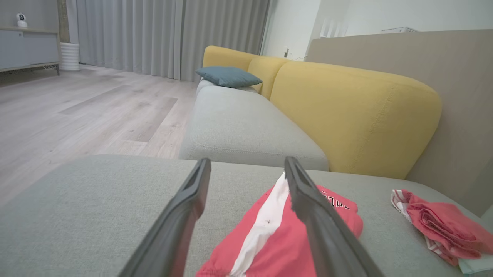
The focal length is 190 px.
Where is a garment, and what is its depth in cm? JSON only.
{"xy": [264, 249], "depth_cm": 21.4}
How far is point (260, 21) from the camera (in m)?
3.36
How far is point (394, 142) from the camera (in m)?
0.66
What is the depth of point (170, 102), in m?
2.11
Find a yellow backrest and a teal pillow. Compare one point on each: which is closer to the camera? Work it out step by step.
Yellow backrest: at (367, 112), depth ≈ 65.4 cm
Teal pillow: at (226, 76), depth ≈ 164.6 cm
Depths: 65.4 < 164.6
Closer to the camera: yellow backrest
